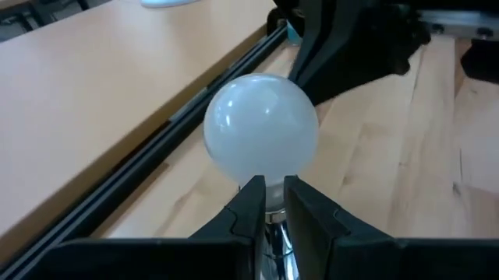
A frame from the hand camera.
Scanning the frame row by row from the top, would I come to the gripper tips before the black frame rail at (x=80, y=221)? Yes.
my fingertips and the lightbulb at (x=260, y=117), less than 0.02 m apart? No.
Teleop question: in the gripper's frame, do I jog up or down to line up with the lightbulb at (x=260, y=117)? Up.
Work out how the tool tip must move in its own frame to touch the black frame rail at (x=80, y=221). Left 0.170 m, down 0.093 m, forward 0.097 m.
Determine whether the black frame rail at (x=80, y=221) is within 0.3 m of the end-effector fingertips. Yes.
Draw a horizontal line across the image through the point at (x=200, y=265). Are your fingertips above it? Yes.
